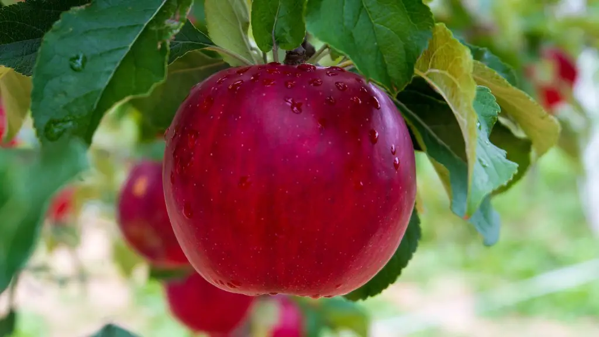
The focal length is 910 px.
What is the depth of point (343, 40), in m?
0.259
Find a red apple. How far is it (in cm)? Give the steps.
Pixel: (289, 179)
Endpoints: (165, 165), (415, 192)
Size in the image = sqrt((415 - 165)**2 + (192 - 165)**2) = 251 px
Real size ~ 7.6 cm
Depth = focal length * real size / size in the image = 910 * 7.6 / 251 = 27.6 cm
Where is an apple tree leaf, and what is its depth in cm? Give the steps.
Pixel: (176, 87)
Endpoints: (145, 118), (208, 57)
Size in the image = sqrt((208 - 145)**2 + (118 - 57)**2) = 88 px
Real size ~ 3.3 cm
Depth = focal length * real size / size in the image = 910 * 3.3 / 88 = 34.1 cm
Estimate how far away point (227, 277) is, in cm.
28.2
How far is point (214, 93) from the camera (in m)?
0.280
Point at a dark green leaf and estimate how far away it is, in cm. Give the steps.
Pixel: (453, 154)
Endpoints: (417, 78), (498, 238)
Size in the image = sqrt((498 - 417)**2 + (238 - 78)**2) = 179 px
Real size ~ 6.0 cm
Depth = focal length * real size / size in the image = 910 * 6.0 / 179 = 30.5 cm
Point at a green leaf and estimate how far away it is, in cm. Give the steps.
Pixel: (455, 92)
Endpoints: (437, 23), (477, 207)
Size in the image = sqrt((477 - 437)**2 + (207 - 23)**2) = 188 px
Real size ~ 5.4 cm
Depth = focal length * real size / size in the image = 910 * 5.4 / 188 = 26.1 cm
